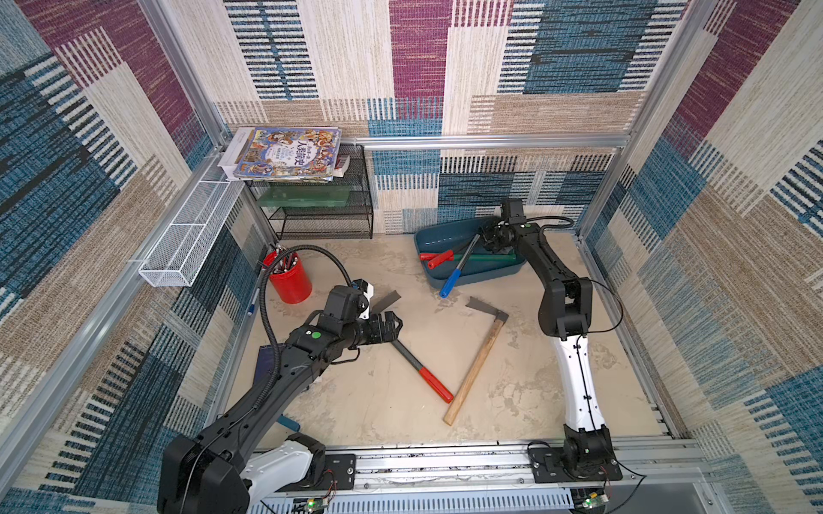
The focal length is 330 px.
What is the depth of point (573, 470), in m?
0.684
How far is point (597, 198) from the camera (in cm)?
112.0
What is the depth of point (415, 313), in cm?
105.2
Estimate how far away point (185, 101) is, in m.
0.819
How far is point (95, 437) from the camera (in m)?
0.575
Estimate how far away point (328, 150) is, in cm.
82.0
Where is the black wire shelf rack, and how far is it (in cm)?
(353, 221), 122.3 cm
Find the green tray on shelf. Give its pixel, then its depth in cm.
(294, 195), 101.8 cm
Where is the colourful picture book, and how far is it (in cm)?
(304, 155), 81.2 cm
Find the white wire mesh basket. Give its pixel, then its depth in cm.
(191, 234), 76.4 cm
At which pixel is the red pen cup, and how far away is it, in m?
(289, 277), 0.947 m
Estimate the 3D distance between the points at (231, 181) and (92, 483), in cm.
65.7
